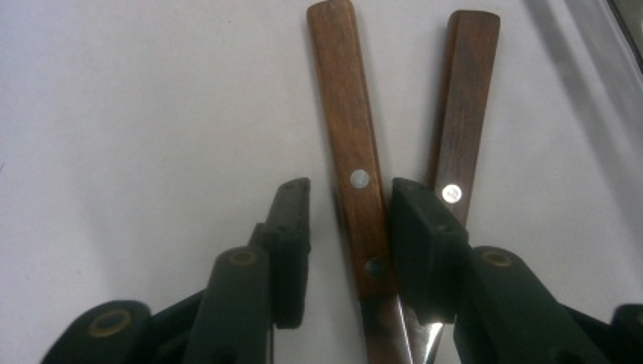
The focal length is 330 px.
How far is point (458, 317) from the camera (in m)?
0.07
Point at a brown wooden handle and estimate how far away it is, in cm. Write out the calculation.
Pixel: (331, 14)
Opposite edges: (333, 151), (374, 144)
Size in pixels = sqrt((374 - 333)**2 + (151 - 144)**2) = 42 px
Real size ~ 1.3 cm
Depth = focal length * real size / size in pixels = 330 * 1.3 / 42 = 10.2 cm
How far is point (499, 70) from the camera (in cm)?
11.5
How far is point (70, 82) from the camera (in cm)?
12.1
